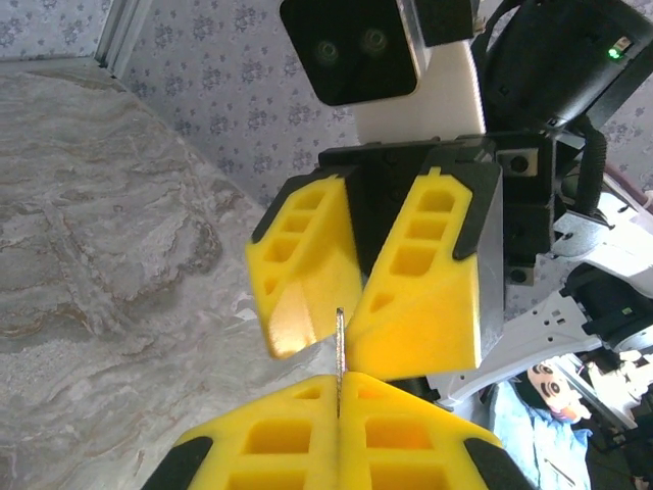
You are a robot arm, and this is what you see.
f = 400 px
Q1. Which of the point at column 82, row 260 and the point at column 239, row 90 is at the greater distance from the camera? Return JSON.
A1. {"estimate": "point at column 239, row 90"}

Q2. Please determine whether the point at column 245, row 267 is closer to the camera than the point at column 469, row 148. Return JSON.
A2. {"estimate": false}

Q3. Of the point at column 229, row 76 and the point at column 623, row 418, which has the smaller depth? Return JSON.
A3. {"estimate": "point at column 229, row 76"}

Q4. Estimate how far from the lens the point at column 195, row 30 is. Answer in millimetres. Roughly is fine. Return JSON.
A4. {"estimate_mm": 732}

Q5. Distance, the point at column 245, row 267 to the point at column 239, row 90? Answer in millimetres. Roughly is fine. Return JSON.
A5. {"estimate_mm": 353}

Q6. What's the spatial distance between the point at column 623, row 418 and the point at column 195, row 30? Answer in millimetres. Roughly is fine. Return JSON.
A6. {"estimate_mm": 1571}

